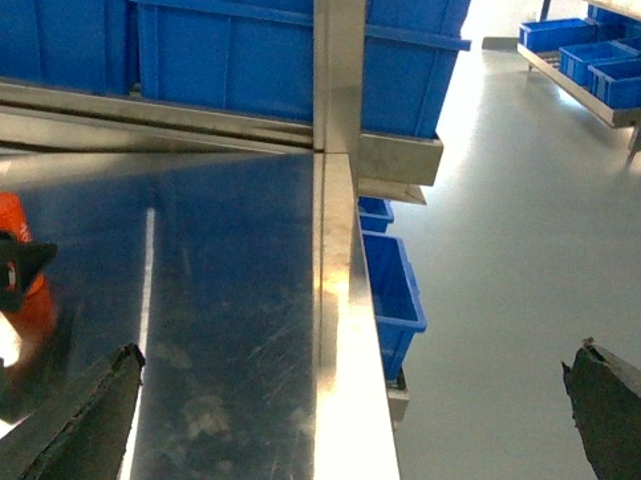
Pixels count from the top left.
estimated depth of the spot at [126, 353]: 10.1 centimetres
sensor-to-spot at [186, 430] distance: 34.2 centimetres
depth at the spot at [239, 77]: 78.3 centimetres
